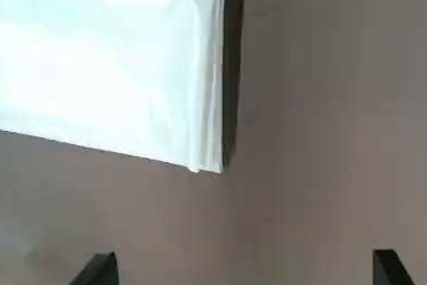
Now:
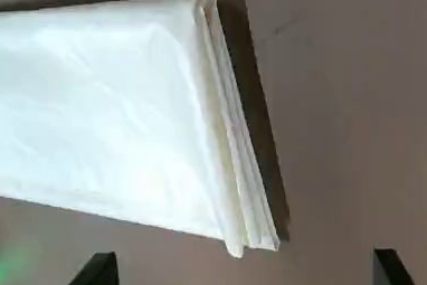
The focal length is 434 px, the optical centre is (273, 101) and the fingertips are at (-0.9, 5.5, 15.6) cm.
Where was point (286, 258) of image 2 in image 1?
[224, 179]
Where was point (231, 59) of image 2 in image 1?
[223, 28]
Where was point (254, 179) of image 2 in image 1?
[218, 118]
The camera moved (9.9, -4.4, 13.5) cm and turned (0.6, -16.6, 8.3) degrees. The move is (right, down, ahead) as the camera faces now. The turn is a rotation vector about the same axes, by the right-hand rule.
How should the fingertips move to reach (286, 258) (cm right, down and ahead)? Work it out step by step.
Match in image 1: (224, 179)
Lens distortion: small
Corrected for the turn = (224, 179) rotated by (-0.6, 16.6, -8.3) degrees = (363, 182)
Parallax in x = 363 − 286 = 77 px
Pixels from centre = 363 − 273 = 90 px
Depth = (focal length × move right − pixels from centre × move ahead) / parallax = (434 × 9.9 − 90 × 13.5) / 77 = (4296.6 − 1215) / 77 = 3081.6 / 77 = 40.0 cm
Right of the camera ≈ 1.3 cm
Down from the camera ≈ 14.6 cm
Offset = (right, down, depth) − fingertips = (1.3, 14.6, 40.0) − (-0.9, 5.5, 15.6) = (2.2, 9.1, 24.4) cm
Between the fingers? no
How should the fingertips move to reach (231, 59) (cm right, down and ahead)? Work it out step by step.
Match in image 1: (223, 28)
Lens distortion: small
Corrected for the turn = (223, 28) rotated by (-0.6, 16.6, -8.3) degrees = (339, 31)
Parallax in x = 339 − 231 = 108 px
Pixels from centre = 339 − 273 = 66 px
Depth = (focal length × move right − pixels from centre × move ahead) / parallax = (434 × 9.9 − 66 × 13.5) / 108 = (4296.6 − 891) / 108 = 3405.6 / 108 = 31.5 cm
Right of the camera = (x − centre x) × depth / focal length = (231 − 273) × 31.5 / 434 = -3.0 cm
Down from the camera = (y − centre y) × depth / focal length = (59 − 101) × 31.5 / 434 = -3.0 cm
Offset = (right, down, depth) − fingertips = (-3.0, -3.0, 31.5) − (-0.9, 5.5, 15.6) = (-2.1, -8.5, 15.9) cm
Between the fingers? no
